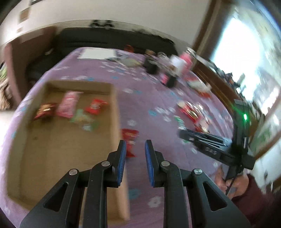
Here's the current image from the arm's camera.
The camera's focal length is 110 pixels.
* **point-to-point distance the pink packet located at <68, 104>–the cardboard box located at <115, 108>:** 11 cm
* **the spot at pixel <73, 57> depth:** 41 cm
* **line length the spot at pixel <119, 64> to the spot at pixel <217, 100>:** 56 cm
* **less depth (the spot at pixel <119, 64> vs the cardboard box located at <115, 108>):** the cardboard box located at <115, 108>
* **farther target (the pink packet located at <68, 104>, the spot at pixel <93, 73>):** the spot at pixel <93, 73>
